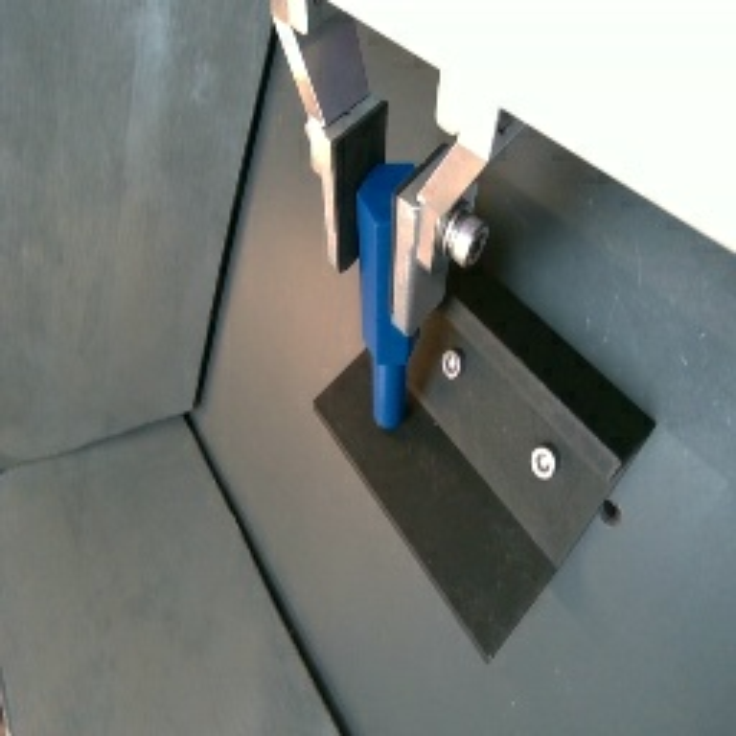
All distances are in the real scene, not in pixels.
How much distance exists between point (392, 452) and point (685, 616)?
12.1cm

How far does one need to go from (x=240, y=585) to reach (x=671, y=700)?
0.271 m

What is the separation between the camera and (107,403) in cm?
39.5

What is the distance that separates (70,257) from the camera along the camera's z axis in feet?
1.137

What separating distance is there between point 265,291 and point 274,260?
0.019 m

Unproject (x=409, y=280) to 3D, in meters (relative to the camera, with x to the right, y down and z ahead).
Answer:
(0.014, -0.019, 0.127)

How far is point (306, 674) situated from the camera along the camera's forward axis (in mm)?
304

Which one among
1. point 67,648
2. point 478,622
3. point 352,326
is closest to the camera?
point 478,622

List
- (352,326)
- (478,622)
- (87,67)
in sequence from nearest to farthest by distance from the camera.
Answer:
(478,622)
(352,326)
(87,67)

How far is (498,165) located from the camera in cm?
19.3

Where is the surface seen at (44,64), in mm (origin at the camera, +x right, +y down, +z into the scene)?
(-210, -152, 297)

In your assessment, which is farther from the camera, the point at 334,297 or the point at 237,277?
the point at 237,277

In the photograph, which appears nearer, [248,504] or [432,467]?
[432,467]

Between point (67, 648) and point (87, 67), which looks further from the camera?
point (67, 648)

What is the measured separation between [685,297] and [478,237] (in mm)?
91

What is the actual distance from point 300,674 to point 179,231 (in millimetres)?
253

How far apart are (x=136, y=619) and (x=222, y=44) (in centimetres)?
31.9

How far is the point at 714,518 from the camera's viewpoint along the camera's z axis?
15.1 cm

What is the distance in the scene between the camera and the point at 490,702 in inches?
8.53

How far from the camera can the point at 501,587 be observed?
182mm

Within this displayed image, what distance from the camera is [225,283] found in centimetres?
35.3

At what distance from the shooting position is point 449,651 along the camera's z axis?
231mm

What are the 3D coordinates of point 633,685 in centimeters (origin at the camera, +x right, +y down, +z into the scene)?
(10.6, 9.3, 17.2)
